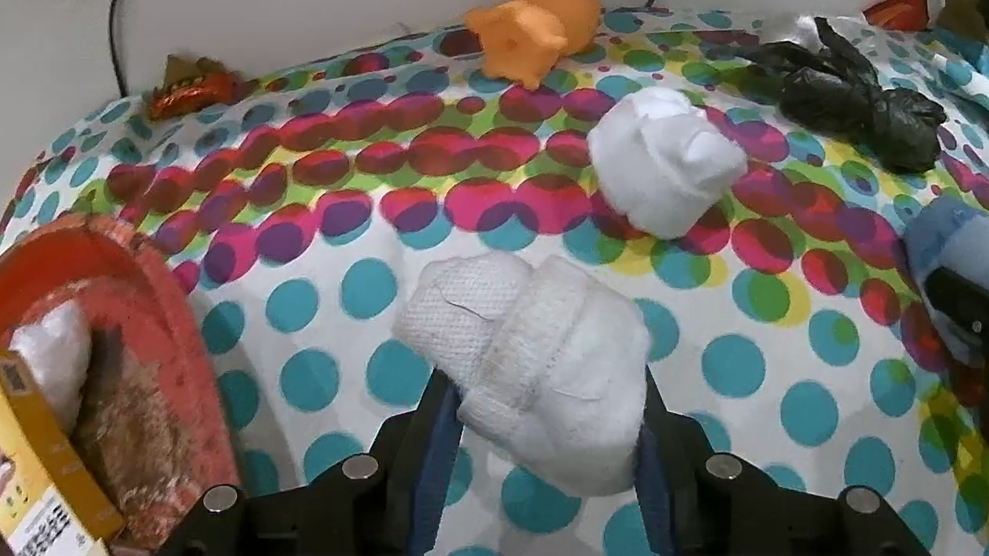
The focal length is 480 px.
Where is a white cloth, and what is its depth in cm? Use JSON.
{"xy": [546, 351], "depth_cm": 9.4}
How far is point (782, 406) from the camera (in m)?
0.15
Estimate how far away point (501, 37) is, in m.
0.22
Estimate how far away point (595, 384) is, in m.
0.10
